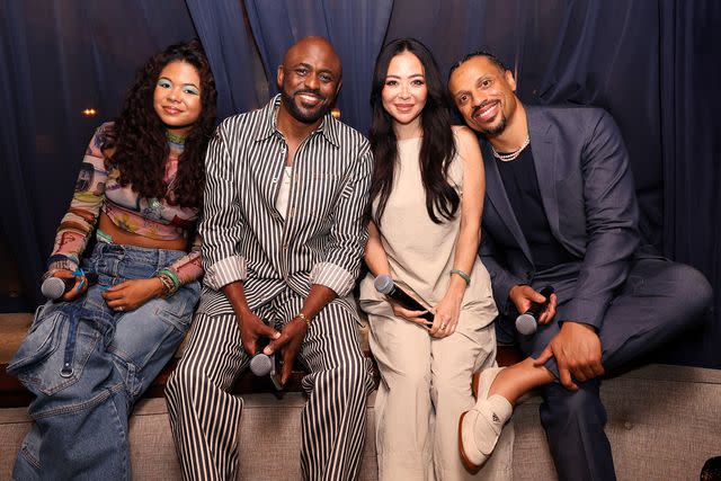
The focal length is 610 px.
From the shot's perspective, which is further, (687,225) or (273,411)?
(687,225)

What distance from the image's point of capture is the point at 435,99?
200 cm

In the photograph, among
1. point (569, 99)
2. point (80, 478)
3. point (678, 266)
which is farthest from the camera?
point (569, 99)

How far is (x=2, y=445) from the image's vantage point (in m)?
1.74

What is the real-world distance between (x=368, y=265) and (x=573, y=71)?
3.32 ft

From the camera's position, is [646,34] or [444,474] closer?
[444,474]

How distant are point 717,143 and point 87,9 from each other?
224 centimetres

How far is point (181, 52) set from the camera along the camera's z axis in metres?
2.02

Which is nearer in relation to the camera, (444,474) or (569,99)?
(444,474)

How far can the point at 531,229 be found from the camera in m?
2.06

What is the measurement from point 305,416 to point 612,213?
3.64 feet

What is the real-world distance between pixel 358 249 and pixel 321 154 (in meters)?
0.33

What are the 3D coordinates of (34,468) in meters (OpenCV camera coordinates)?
(-0.86, 0.60, 1.60)

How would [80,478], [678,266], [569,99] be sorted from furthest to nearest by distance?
[569,99]
[678,266]
[80,478]

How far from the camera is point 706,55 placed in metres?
2.08

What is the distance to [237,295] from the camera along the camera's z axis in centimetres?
184

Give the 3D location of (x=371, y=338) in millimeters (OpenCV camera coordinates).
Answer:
(34, 310, 1917)

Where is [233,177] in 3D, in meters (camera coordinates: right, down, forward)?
(-0.41, -0.20, 1.94)

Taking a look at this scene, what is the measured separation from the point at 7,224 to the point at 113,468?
3.62 feet

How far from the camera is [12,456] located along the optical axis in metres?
1.75

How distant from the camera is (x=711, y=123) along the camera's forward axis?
210 centimetres

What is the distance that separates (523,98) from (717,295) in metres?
0.98

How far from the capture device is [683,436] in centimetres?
178
